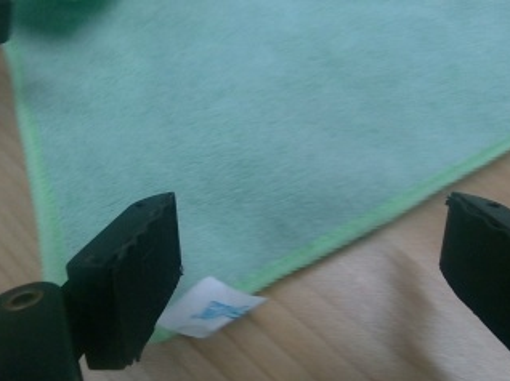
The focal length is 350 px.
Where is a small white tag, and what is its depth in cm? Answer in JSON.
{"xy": [214, 304], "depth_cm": 12.0}
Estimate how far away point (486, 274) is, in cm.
7.8
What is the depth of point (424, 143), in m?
0.145
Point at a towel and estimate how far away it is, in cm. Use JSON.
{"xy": [302, 111], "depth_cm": 15.7}
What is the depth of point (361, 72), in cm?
16.4
